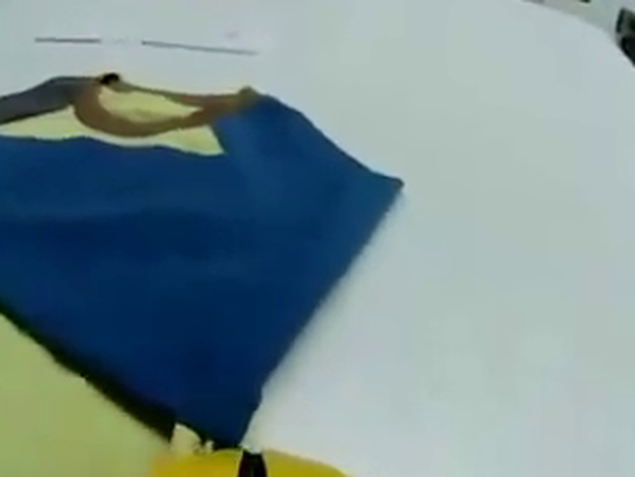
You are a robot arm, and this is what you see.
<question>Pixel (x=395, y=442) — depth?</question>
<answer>12.8 centimetres.</answer>
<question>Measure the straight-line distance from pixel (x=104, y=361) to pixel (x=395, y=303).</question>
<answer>10.9 centimetres.</answer>
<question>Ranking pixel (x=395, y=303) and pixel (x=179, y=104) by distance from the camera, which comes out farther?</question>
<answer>Pixel (x=179, y=104).</answer>
